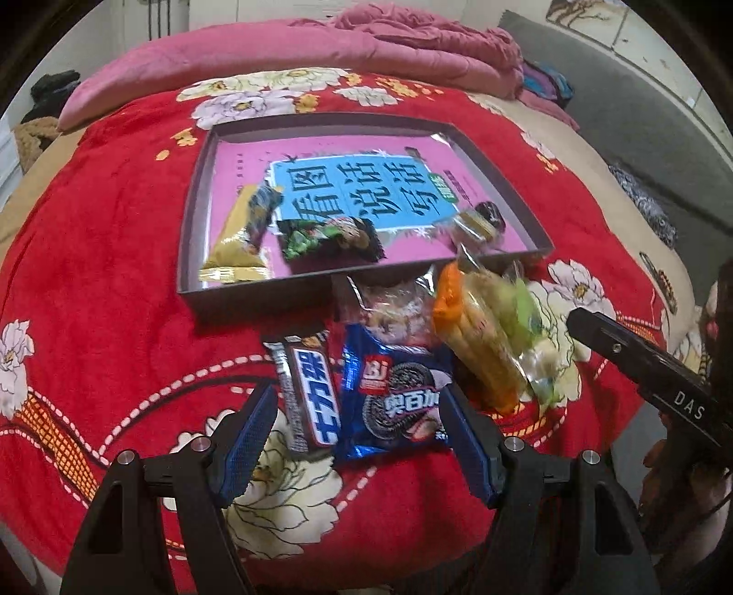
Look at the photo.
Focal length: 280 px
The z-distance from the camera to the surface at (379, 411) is 13 cm.
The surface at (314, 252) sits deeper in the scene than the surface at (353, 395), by 4 cm.
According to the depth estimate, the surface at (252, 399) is 10 cm from the camera.
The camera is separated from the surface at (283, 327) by 17 cm.
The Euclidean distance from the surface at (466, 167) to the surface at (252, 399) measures 33 cm.
